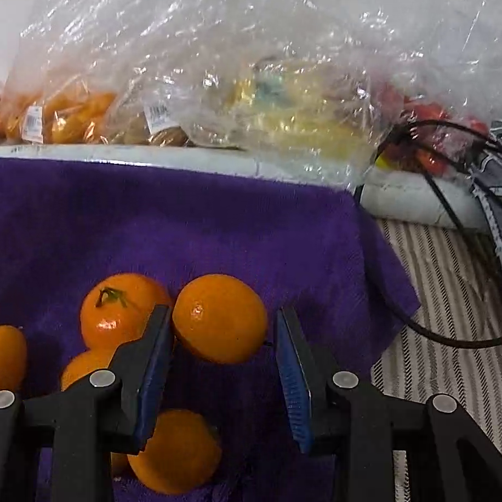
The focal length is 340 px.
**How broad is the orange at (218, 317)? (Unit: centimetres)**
Approx. 3.2 centimetres.

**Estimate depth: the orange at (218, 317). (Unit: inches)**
Approx. 4.2 inches.

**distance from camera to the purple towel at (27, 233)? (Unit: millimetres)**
Approx. 213 millimetres.

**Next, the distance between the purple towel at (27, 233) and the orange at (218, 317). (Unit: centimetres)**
Approx. 17.7 centimetres.

